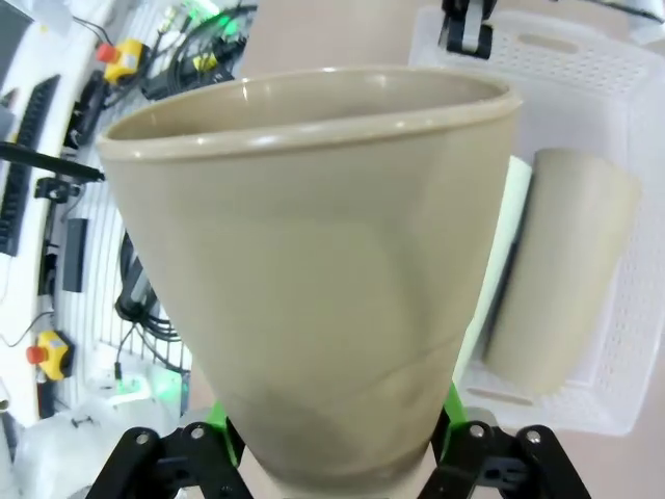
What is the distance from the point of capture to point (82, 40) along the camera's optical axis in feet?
2.089

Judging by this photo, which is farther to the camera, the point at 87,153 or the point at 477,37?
the point at 87,153

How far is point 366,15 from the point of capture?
345 mm

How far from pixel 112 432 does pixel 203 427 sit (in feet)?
1.604

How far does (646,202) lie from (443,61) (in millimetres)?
225

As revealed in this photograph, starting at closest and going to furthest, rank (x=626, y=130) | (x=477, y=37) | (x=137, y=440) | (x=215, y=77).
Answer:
(x=137, y=440) → (x=477, y=37) → (x=626, y=130) → (x=215, y=77)

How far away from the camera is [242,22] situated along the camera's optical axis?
1.783ft

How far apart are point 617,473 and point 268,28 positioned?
0.599 meters

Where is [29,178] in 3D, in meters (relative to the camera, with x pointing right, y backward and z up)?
(-0.686, -0.634, 0.193)

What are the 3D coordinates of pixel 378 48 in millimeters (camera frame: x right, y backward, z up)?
(44, -338, 219)

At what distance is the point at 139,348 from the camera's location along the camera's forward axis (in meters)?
0.575

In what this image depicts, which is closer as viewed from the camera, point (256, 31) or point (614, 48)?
point (614, 48)

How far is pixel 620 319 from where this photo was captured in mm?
250

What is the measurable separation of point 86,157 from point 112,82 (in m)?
0.168

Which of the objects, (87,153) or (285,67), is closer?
(285,67)

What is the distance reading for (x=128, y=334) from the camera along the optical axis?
21.68 inches

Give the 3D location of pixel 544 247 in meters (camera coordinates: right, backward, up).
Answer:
(0.138, -0.222, 0.011)

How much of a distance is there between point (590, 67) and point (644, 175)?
10.9 centimetres

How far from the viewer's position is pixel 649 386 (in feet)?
0.781

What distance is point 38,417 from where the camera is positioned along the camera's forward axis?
0.619 m

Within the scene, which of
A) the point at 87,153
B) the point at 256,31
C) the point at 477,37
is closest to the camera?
the point at 477,37

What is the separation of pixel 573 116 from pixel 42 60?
1186 millimetres

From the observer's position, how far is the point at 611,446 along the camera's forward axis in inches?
9.64
